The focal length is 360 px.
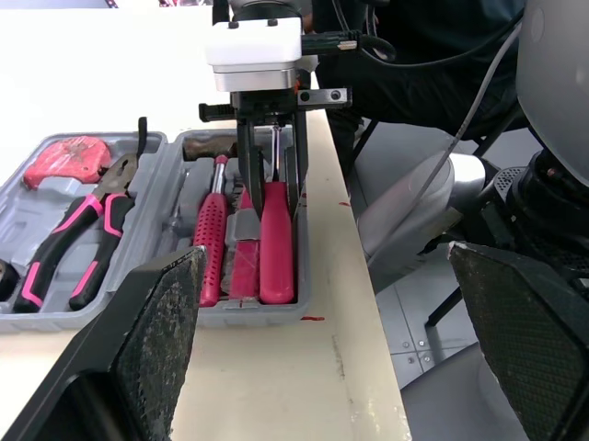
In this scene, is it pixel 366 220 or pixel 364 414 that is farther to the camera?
pixel 366 220

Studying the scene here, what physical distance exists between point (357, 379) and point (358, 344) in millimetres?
20

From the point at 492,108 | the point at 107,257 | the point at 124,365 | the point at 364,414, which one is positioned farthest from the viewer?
the point at 492,108

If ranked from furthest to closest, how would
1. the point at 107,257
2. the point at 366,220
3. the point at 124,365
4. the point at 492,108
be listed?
the point at 492,108, the point at 366,220, the point at 107,257, the point at 124,365

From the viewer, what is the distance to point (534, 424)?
69 mm

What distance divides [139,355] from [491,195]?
333mm

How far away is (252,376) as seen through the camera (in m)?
0.197

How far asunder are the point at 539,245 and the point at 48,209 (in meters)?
0.384

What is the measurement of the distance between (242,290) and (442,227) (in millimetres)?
260

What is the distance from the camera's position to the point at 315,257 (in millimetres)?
252

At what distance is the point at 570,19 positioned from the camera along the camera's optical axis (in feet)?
0.595

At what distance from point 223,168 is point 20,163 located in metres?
0.171

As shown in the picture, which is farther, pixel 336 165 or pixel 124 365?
pixel 336 165

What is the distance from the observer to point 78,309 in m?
0.214

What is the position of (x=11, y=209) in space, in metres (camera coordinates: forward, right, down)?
(0.272, -0.217, -0.010)

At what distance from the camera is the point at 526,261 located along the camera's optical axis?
7.7 cm

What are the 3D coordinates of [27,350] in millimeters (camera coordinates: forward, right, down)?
(201, -152, 72)

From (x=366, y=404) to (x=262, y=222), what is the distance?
0.420 ft

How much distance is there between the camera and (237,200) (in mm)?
282

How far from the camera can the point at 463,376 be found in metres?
0.290

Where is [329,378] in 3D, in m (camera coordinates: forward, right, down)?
(0.198, 0.018, 0.086)

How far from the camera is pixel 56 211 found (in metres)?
0.273

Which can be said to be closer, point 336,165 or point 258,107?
point 258,107
